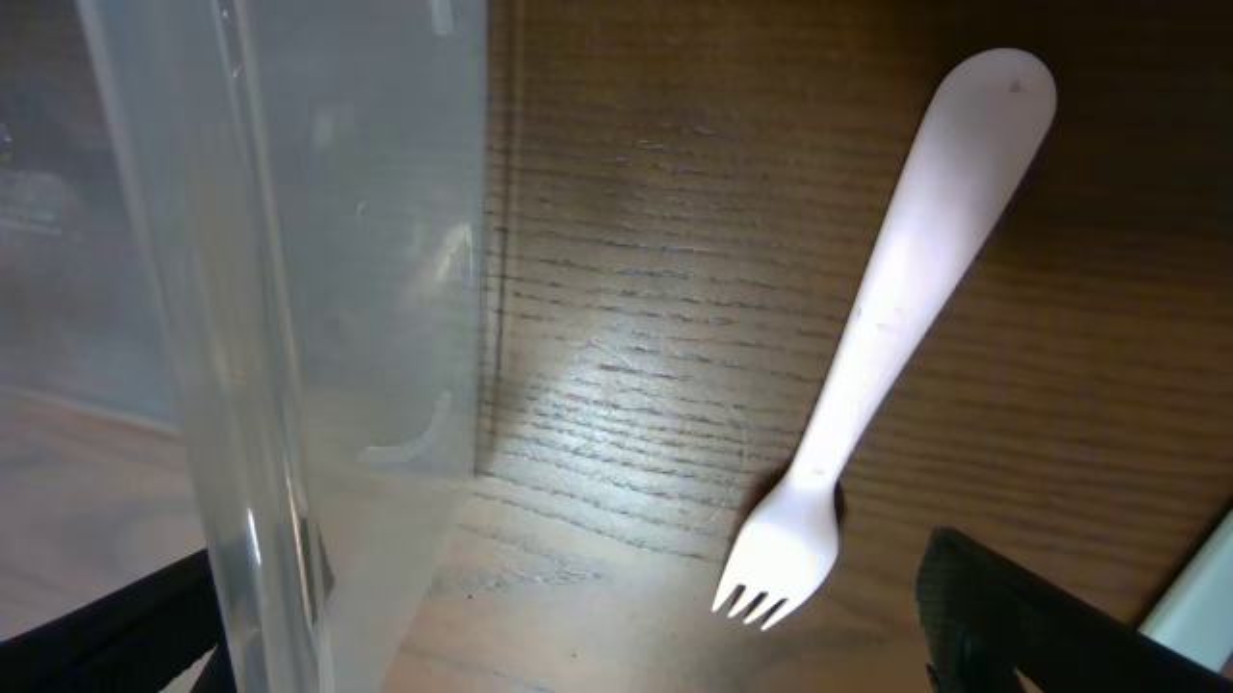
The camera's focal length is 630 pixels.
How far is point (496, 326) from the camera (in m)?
0.16
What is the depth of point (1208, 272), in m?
0.12
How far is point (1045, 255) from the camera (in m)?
0.13
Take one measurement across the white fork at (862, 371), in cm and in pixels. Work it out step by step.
True size ≈ 14.6 cm
Edges: (747, 606), (1020, 52)
Size in pixels = √((1020 - 747)² + (606 - 52)²) = 618 px
